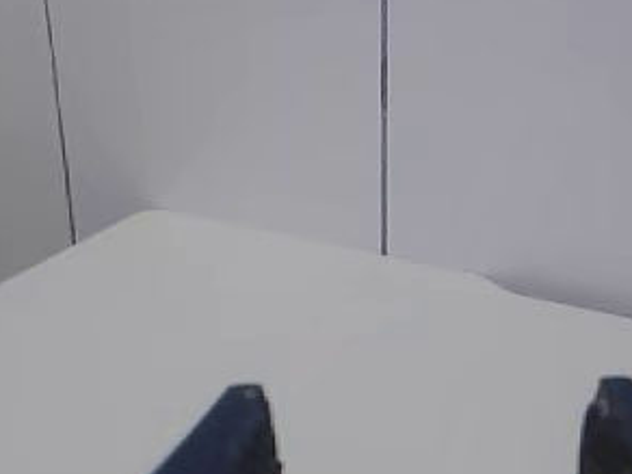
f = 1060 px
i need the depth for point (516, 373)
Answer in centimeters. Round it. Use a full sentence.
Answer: Point (516, 373) is at a depth of 87 centimetres.
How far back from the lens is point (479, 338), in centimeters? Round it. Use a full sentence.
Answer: The photo places point (479, 338) at a depth of 92 centimetres.
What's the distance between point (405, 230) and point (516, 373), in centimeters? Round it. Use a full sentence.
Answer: The direct distance between point (405, 230) and point (516, 373) works out to 24 centimetres.
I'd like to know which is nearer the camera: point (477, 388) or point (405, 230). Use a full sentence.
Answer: The nearer to the camera, of point (477, 388) and point (405, 230), is point (477, 388).
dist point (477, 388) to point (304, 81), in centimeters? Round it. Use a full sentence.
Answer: A string stretched from point (477, 388) to point (304, 81) would measure 37 centimetres.
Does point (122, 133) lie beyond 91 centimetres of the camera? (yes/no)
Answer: Yes
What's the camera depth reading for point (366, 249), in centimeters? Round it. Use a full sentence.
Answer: From the lens, point (366, 249) is about 110 centimetres away.
